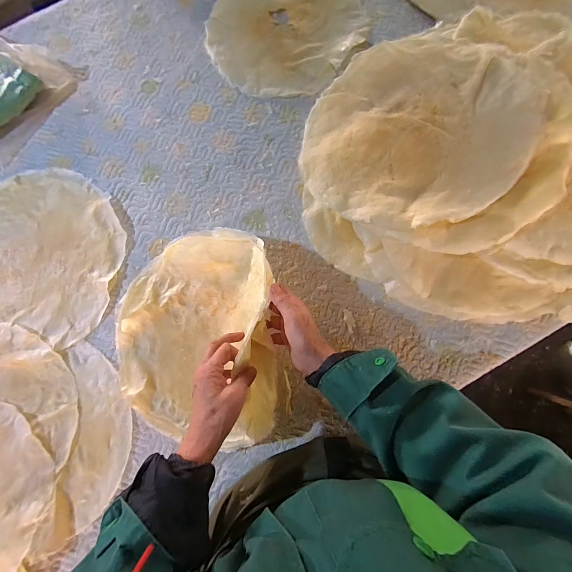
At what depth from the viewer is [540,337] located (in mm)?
518

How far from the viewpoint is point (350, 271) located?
53.7cm

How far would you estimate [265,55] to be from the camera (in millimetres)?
642

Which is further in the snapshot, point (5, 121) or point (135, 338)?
point (5, 121)

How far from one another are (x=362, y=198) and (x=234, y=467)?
1.672ft

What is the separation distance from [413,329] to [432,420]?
0.829 ft

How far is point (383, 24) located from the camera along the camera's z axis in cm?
66.3

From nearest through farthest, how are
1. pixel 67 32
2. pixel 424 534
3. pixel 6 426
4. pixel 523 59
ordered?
pixel 424 534 < pixel 523 59 < pixel 6 426 < pixel 67 32

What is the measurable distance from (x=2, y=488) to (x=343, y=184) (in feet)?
2.54

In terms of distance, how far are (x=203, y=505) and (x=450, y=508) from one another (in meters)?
0.24

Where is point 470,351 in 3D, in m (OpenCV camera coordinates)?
(0.333, 0.118, 0.515)

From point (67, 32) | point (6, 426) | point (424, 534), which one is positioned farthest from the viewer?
point (67, 32)

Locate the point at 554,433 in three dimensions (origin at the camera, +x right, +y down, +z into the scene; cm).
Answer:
(122.5, 67.3, 130.4)

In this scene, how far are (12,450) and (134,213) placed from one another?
0.47 metres

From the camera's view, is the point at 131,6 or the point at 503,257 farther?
the point at 131,6

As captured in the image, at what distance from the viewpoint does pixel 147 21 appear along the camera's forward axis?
2.251 feet

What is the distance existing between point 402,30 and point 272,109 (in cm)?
35.7

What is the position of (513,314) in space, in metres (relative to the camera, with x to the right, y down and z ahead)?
(0.386, 0.049, 0.484)

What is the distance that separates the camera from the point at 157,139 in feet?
2.03

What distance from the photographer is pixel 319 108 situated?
1.797ft

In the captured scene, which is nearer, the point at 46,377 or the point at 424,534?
the point at 424,534

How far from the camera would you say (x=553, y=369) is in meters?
1.32

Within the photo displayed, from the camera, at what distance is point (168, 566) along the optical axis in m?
0.27
